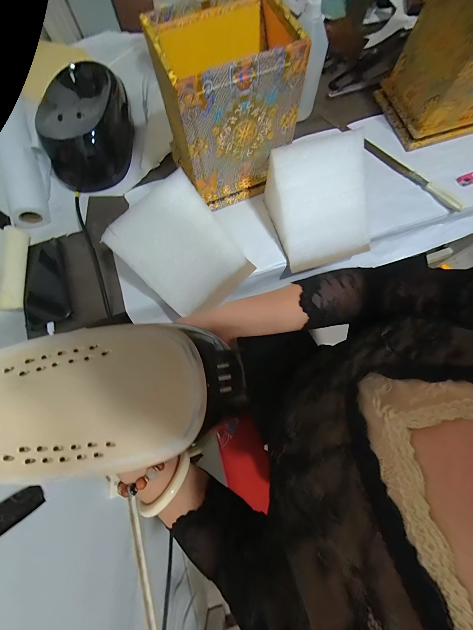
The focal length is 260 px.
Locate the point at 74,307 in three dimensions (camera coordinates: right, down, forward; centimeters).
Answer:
(-29.3, -1.3, 47.2)

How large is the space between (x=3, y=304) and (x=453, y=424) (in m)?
0.615

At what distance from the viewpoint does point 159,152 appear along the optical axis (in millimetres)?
544

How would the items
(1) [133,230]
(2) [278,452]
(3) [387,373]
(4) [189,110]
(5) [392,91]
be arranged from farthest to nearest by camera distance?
(5) [392,91] > (1) [133,230] > (4) [189,110] > (2) [278,452] > (3) [387,373]

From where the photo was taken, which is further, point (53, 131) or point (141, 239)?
point (53, 131)

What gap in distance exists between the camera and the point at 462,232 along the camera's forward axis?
56.4 cm

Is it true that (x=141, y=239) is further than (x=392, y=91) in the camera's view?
No

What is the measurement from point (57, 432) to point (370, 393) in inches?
10.28

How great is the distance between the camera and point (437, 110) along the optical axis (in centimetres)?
48.4

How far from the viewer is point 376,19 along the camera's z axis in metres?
0.661

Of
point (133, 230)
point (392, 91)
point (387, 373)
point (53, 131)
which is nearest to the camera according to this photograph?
point (387, 373)

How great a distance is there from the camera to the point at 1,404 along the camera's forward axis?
17.9 centimetres

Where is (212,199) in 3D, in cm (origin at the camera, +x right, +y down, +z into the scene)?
(-4.5, -22.2, 50.2)

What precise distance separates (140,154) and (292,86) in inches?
13.39

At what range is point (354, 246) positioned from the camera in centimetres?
49.2

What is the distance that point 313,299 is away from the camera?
1.216 ft

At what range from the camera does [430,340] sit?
0.242 metres

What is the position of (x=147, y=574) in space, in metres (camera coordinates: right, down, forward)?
(-0.215, 0.628, 0.633)

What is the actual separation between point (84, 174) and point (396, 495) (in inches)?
26.59

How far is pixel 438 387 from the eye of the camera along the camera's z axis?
0.204 metres

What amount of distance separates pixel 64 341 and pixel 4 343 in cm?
34.4

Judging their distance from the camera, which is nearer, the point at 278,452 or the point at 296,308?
the point at 278,452

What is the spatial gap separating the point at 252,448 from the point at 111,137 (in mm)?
752
